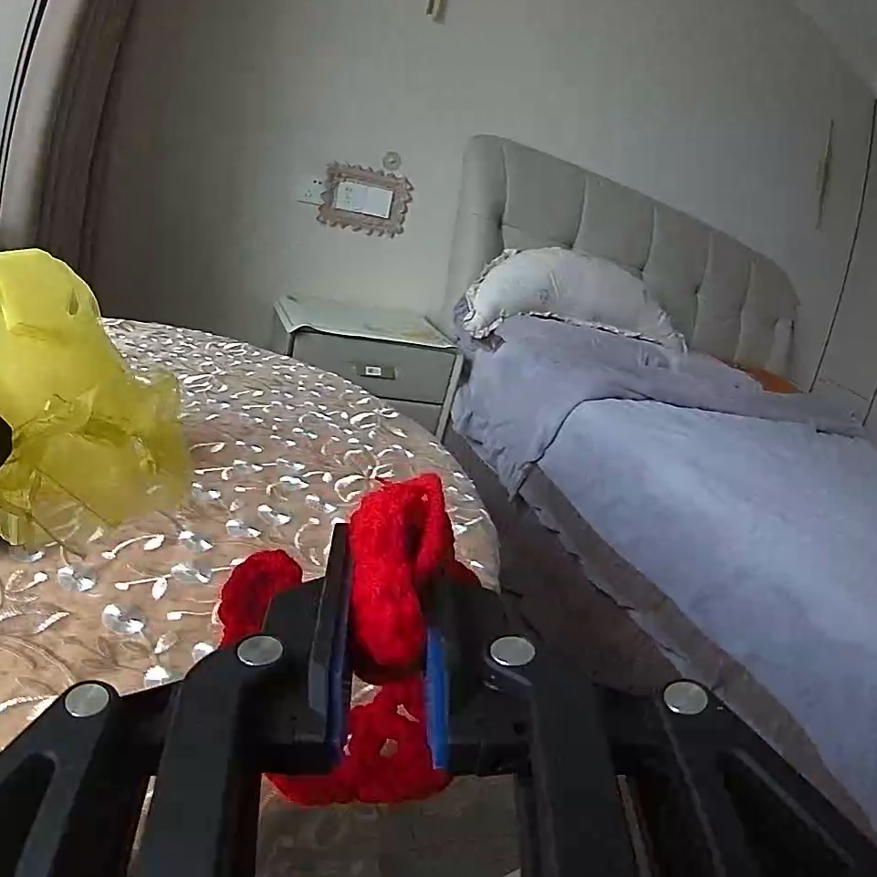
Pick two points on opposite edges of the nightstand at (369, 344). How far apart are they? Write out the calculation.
True span ≈ 56.9 cm
Edge pixels: (279, 297), (452, 387)
Apparent span = √((452 − 279)² + (387 − 297)²) = 195 px
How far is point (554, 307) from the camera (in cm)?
157.1
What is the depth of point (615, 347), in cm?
147.8
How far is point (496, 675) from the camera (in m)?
0.07
